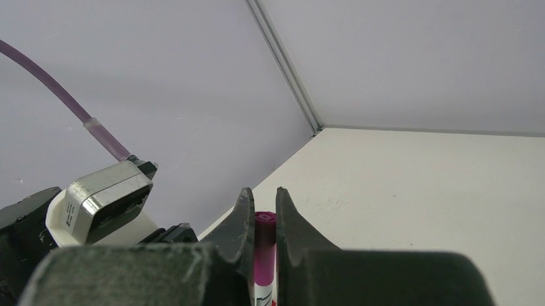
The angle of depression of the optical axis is 22 degrees.
